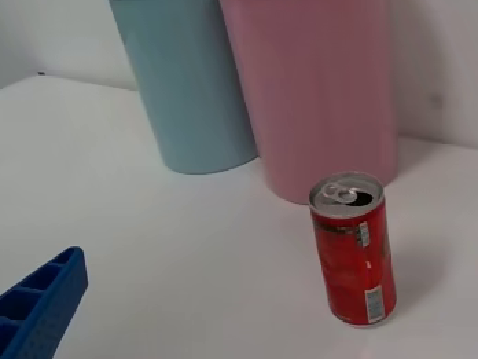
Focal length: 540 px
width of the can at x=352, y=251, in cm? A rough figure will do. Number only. 5
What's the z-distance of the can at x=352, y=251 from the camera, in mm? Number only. 361
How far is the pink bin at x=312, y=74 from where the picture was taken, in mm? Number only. 483
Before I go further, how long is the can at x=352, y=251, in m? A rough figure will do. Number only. 0.11
